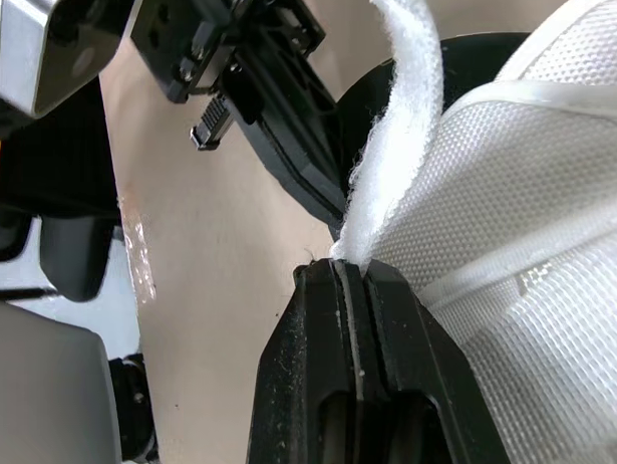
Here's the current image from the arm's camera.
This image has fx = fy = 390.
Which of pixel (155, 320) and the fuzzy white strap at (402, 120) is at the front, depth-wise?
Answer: The fuzzy white strap at (402, 120).
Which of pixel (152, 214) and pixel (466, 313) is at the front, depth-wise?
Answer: Pixel (466, 313).
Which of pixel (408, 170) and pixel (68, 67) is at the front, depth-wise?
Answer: Pixel (408, 170).
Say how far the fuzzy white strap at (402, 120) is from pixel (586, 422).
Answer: About 65mm.
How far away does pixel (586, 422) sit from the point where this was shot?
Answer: Depth: 68mm.
